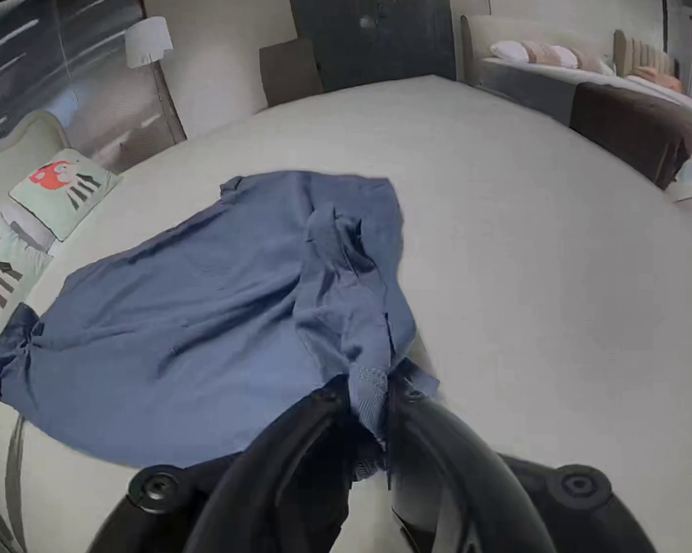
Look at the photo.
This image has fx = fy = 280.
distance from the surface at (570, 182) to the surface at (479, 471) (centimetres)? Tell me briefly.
Straight line: 35.6 cm.
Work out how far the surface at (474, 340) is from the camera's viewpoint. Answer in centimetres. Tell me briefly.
It's roughly 16.4 cm from the lens.
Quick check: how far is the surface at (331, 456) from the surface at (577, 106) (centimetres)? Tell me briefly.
Best guess: 180.0 cm.
